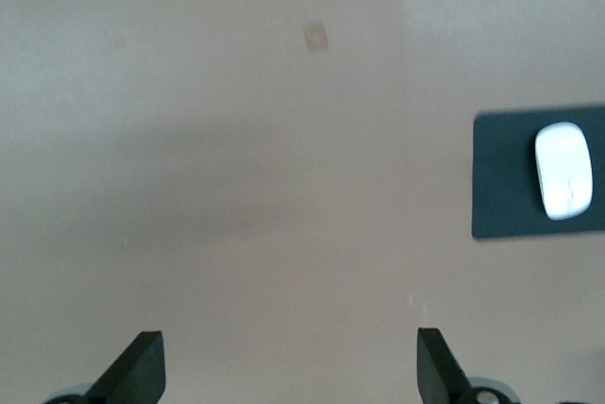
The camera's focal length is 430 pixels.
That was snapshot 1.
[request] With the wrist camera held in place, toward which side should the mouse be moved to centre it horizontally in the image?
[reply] left
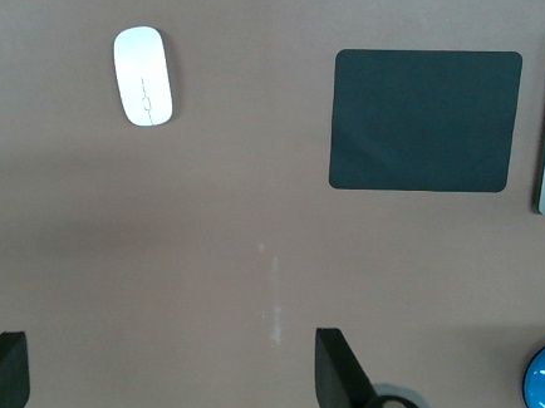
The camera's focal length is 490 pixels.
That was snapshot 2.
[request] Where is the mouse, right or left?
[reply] left
